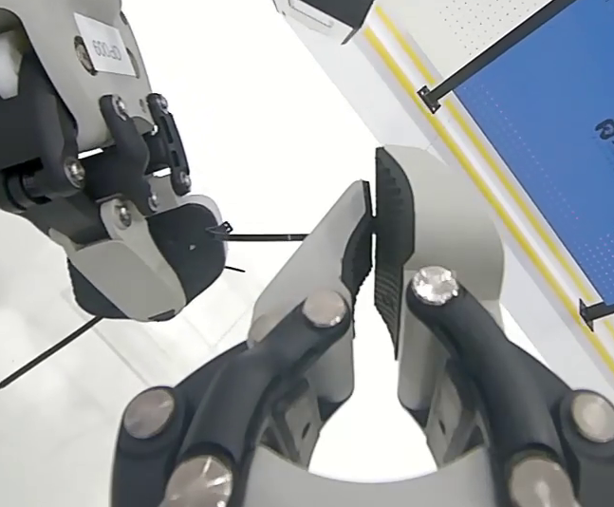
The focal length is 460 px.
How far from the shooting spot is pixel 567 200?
1.850m

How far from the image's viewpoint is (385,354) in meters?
0.440

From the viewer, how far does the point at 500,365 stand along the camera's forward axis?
0.257ft

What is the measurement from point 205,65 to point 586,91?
164.7 centimetres

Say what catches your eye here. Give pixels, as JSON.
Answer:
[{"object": "zip tie", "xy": [270, 235]}]

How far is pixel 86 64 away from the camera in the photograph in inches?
6.40

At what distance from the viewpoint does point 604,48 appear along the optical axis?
1413mm

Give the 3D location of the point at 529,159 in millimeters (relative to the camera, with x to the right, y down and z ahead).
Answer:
(925, -358, 1808)

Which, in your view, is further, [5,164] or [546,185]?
[546,185]

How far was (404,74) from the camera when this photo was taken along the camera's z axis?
179.6cm

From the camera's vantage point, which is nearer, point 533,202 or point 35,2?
point 35,2

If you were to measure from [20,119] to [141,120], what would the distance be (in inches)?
1.51

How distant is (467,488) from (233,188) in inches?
13.74

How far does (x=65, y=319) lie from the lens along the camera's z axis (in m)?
0.296

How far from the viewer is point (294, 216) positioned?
1.403ft

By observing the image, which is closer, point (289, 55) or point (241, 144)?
point (241, 144)

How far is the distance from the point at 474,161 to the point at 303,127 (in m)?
1.648

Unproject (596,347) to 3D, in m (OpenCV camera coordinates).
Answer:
(1.493, 0.533, 2.323)
